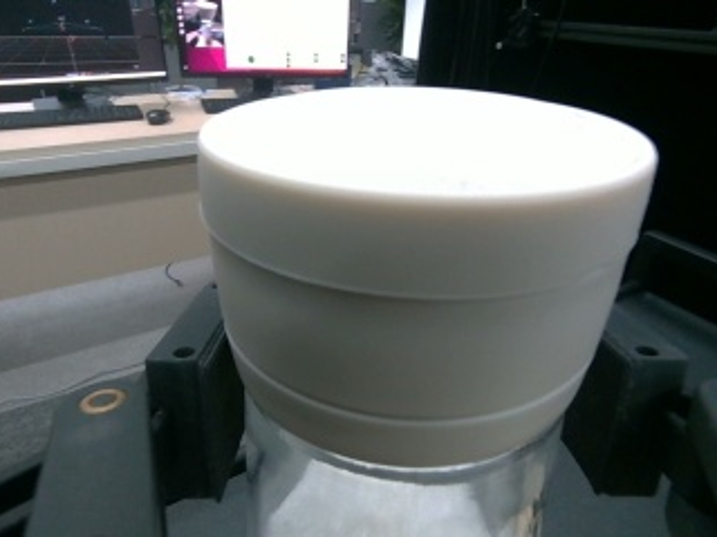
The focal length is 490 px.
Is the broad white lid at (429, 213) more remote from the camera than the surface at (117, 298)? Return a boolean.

False

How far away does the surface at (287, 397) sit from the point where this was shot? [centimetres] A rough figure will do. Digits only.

7

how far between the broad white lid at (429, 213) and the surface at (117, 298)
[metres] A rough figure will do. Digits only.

2.03

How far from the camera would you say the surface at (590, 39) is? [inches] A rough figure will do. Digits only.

42

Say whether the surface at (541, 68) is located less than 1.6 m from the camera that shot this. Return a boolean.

True

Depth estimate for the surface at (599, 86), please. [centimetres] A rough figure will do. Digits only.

110

